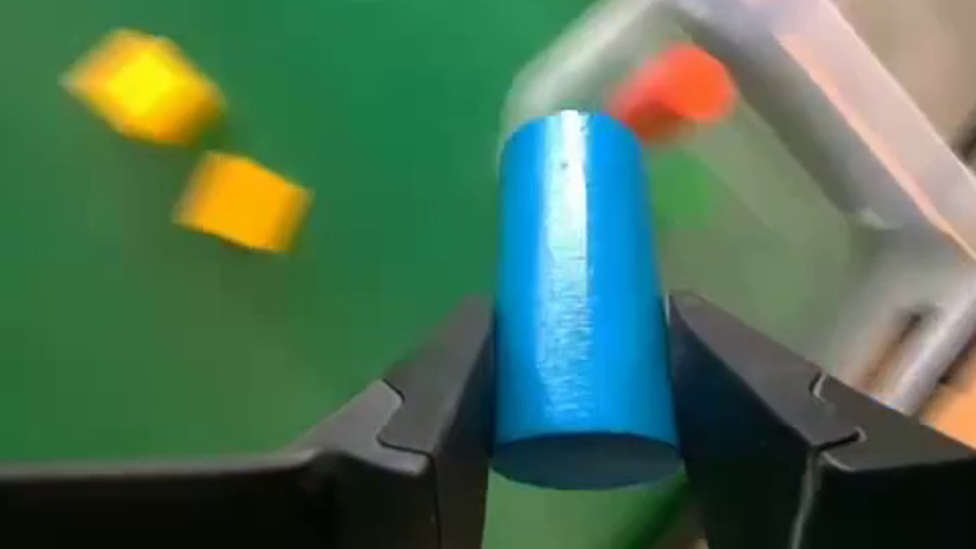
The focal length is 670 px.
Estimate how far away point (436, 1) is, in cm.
31.6
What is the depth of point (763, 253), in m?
0.345
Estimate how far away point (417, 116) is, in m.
0.310
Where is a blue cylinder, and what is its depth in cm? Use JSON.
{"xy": [578, 297], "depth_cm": 9.4}
